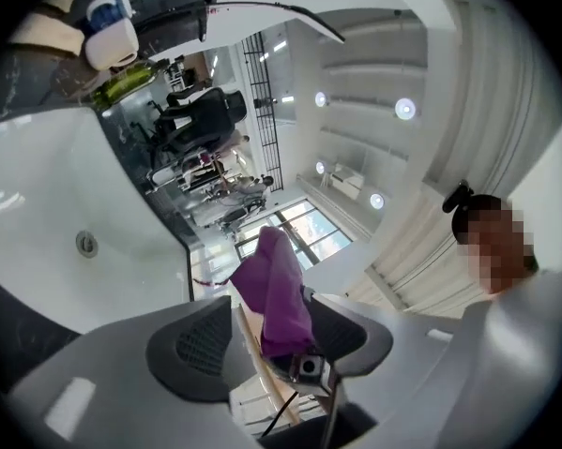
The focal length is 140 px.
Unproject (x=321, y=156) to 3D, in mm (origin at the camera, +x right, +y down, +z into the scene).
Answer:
(1886, -3173, 6146)

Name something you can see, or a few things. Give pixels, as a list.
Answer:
- cloth (276, 287)

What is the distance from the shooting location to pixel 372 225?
14.928ft

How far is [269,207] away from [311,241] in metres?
2.357

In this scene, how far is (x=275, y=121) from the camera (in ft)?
15.579

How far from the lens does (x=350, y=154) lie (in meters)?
4.851

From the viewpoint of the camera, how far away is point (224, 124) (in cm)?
110.6

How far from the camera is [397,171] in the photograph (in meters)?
3.621

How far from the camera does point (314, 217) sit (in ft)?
19.406

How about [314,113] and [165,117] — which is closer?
[165,117]

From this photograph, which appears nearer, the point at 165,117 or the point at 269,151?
the point at 165,117

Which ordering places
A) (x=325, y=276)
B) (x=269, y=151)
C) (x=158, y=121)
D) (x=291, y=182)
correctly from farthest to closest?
(x=291, y=182) → (x=269, y=151) → (x=325, y=276) → (x=158, y=121)

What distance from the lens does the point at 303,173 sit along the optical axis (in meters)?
6.848

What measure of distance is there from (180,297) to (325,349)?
1.196 ft

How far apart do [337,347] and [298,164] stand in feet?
23.048

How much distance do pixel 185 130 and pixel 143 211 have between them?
1250mm

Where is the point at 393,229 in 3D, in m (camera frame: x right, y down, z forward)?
(1.479, 0.056, 1.610)

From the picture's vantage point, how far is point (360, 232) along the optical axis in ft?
15.557
